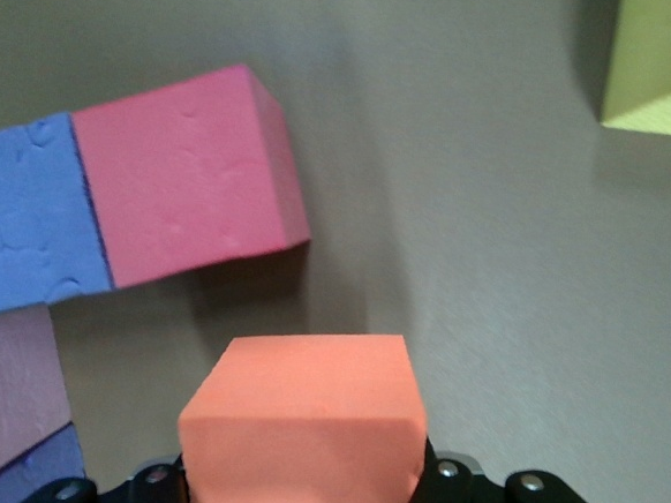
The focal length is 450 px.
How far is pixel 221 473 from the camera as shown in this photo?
0.354ft

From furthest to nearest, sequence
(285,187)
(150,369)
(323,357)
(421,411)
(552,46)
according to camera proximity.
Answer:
(150,369) > (552,46) > (285,187) > (323,357) > (421,411)

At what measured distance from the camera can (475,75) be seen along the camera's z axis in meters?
0.193

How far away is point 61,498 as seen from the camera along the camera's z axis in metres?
0.100

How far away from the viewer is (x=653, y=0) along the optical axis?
162mm

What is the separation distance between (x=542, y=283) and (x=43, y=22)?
25.6cm

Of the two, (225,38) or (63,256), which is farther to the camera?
(225,38)

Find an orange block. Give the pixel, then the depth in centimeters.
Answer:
(307, 427), 10.6 centimeters

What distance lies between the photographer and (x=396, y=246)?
20.0 cm

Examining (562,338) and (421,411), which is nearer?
(421,411)

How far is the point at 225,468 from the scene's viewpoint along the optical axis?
108 millimetres

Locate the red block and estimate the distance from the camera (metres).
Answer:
[187,192], 0.145 metres

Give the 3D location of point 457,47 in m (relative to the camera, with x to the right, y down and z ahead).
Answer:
(0.053, -0.088, 0.193)

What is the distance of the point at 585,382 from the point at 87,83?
0.870ft

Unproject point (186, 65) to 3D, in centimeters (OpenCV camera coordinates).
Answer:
(-6.7, -8.4, 20.3)

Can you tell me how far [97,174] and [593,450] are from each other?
0.234 m

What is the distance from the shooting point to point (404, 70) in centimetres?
19.5

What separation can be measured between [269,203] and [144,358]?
4.73 inches

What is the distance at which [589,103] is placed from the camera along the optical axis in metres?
0.189
